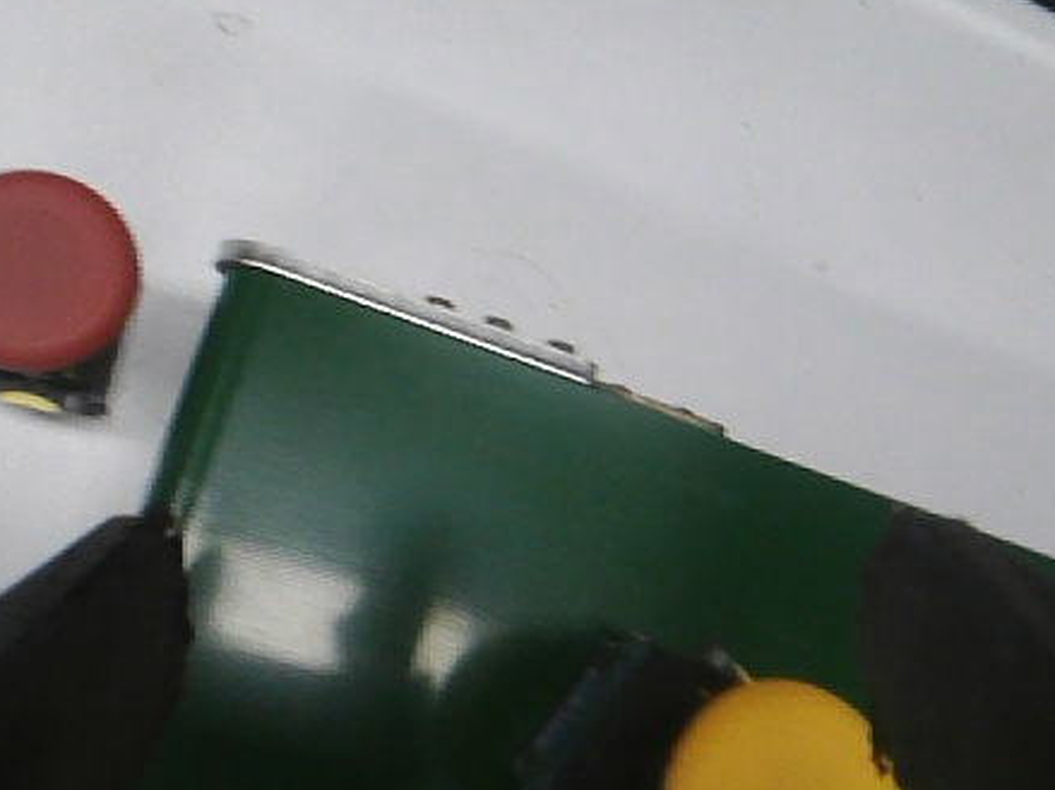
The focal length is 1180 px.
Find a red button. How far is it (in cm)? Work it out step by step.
Location: (30, 260)
Edges: (30, 171), (30, 370)
Size in the image = 370 - 171 = 199 px
Actual size ~ 3.8 cm
Depth = focal length * actual size / size in the image = 1180 * 3.8 / 199 = 22.5 cm
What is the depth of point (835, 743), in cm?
16.3
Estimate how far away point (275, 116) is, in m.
0.31
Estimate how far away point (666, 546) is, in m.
0.25
